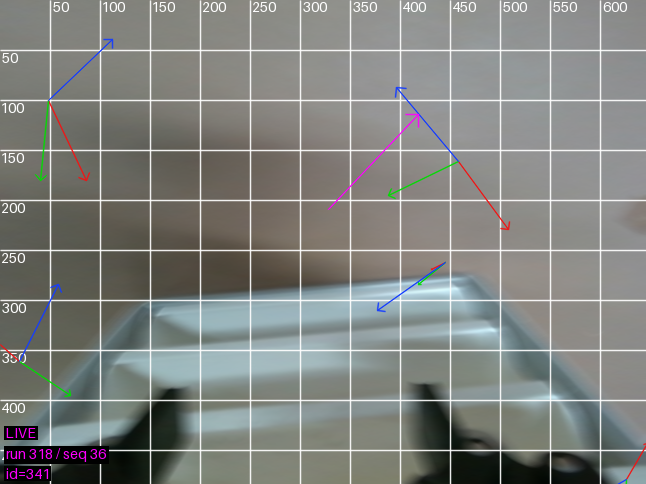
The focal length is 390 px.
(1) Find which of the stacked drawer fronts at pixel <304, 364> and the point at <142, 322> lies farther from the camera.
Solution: The point at <142, 322>.
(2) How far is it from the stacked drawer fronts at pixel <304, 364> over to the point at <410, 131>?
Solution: About 18.1 centimetres.
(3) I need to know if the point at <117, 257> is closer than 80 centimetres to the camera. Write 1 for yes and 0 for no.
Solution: 1
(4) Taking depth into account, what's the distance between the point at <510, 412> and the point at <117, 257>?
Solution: About 29.3 centimetres.
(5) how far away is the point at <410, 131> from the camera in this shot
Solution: About 28.7 centimetres.
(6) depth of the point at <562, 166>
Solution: About 30.1 centimetres.
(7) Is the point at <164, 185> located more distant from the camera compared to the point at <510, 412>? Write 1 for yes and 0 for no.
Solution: 1
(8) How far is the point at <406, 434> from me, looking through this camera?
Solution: About 18.5 centimetres.
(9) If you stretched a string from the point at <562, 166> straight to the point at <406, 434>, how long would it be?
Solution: About 24.0 centimetres.
